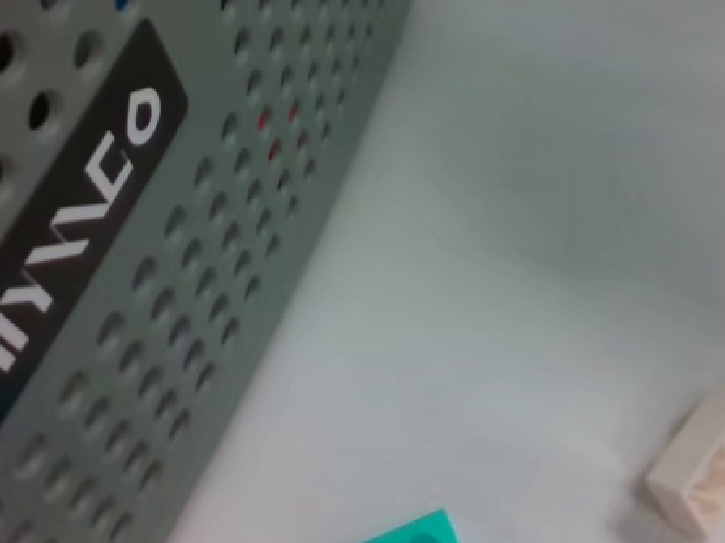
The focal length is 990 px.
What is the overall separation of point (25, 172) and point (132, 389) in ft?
0.177

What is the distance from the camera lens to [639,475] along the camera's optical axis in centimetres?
21.2

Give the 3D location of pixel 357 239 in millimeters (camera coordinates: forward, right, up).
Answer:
(245, -1, 8)

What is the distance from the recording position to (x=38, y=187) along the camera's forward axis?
0.123 metres

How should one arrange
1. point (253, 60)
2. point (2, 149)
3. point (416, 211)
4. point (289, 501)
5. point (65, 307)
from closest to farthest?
point (2, 149), point (65, 307), point (253, 60), point (289, 501), point (416, 211)

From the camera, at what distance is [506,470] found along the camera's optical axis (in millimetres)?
215

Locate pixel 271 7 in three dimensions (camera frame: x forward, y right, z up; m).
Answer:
(0.170, -0.016, 0.046)

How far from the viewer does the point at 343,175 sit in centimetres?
24.1

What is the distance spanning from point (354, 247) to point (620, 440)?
77 mm

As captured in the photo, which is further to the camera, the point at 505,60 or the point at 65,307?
the point at 505,60

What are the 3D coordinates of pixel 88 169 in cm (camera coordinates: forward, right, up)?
(13.2, -3.6, 1.4)

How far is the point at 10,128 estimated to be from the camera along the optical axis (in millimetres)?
115

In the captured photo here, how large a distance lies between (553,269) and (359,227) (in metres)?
0.049

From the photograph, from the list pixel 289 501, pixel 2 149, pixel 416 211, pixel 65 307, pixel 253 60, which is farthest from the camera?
pixel 416 211

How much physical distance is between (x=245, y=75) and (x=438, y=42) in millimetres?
116

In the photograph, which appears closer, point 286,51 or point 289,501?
point 286,51

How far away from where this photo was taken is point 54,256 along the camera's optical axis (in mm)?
131

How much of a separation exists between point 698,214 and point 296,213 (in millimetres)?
101

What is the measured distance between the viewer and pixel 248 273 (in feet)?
0.640

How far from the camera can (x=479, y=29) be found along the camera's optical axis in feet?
0.896

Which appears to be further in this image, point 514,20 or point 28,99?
point 514,20

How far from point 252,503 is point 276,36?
0.101m

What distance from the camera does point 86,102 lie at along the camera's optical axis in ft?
0.416
